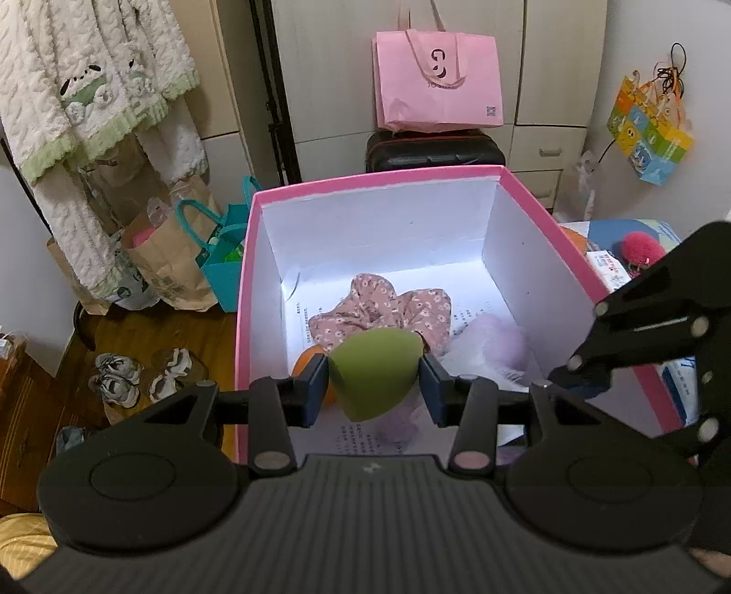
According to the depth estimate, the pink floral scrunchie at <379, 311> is 25.1cm from the camera.
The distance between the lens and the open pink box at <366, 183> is 25.2cm.
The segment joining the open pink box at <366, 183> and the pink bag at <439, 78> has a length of 65.2cm.
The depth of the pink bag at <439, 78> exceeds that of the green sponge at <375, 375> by 57.2cm.
